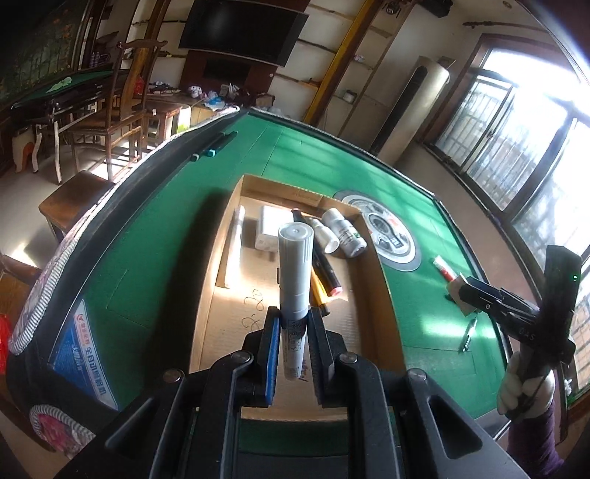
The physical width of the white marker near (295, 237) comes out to 14 millimetres.
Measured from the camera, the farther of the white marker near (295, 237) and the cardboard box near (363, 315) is the cardboard box.
